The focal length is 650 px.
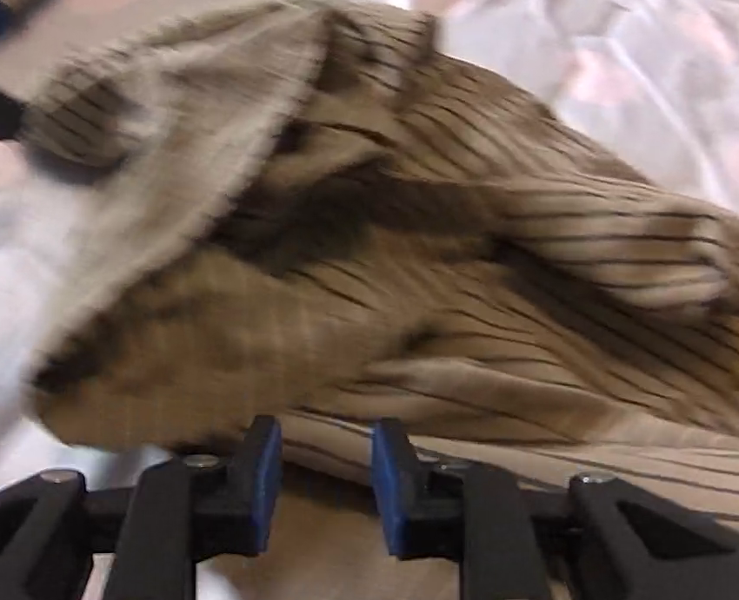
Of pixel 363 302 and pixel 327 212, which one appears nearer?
pixel 363 302

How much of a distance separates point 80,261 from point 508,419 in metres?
0.174

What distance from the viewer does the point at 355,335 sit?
23.9 cm

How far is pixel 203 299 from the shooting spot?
0.230 meters

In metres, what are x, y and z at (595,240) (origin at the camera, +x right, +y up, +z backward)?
(0.104, 0.027, -0.286)

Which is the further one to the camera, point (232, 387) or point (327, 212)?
point (327, 212)

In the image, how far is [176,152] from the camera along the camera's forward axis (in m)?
0.259

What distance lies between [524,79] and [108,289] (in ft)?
1.071

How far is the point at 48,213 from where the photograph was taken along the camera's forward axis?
12.70 inches

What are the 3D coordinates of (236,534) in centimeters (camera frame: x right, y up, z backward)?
(-1.9, -3.4, -8.7)

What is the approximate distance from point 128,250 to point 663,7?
0.546m

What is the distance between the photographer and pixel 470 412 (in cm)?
22.8

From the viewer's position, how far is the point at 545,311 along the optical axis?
311 millimetres

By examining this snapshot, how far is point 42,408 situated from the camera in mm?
202

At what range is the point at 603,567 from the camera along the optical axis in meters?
0.071

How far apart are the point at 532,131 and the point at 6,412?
0.311 m

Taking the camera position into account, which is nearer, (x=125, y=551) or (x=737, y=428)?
(x=125, y=551)
